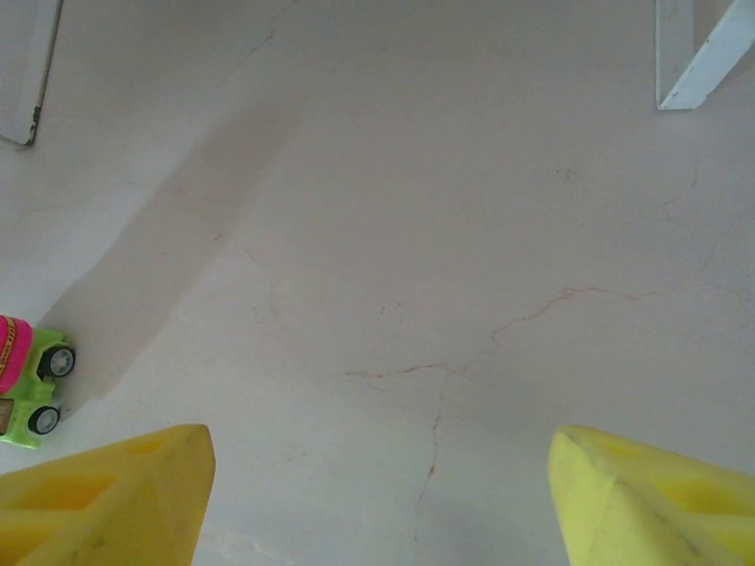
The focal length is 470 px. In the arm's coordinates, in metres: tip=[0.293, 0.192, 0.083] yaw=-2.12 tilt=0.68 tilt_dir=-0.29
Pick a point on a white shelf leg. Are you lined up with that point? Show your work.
White shelf leg: at (696, 59)
Where the gripper would land if it went straight down: (421, 417)
Gap right in the picture: about 0.085 m
Gap up in the picture: about 0.103 m
Picture right, in the arm's axes = (cos(yaw), sin(yaw)) = (cos(-2.12), sin(-2.12)) = (-0.522, -0.853)
Picture up, in the arm's axes = (-sin(yaw), cos(yaw)) = (0.853, -0.522)
Move = gap right * picture right + gap up * picture up = 0.085 * (-0.522, -0.853) + 0.103 * (0.853, -0.522) = (0.043, -0.126) m
Target = tip + move = (0.293, 0.192) + (0.043, -0.126) = (0.336, 0.066) m
Length of the move = sqrt(0.043^2 + (-0.126)^2) = 0.133 m
Lined up (within 0.02 m)? 0.133 >= 0.02, so no
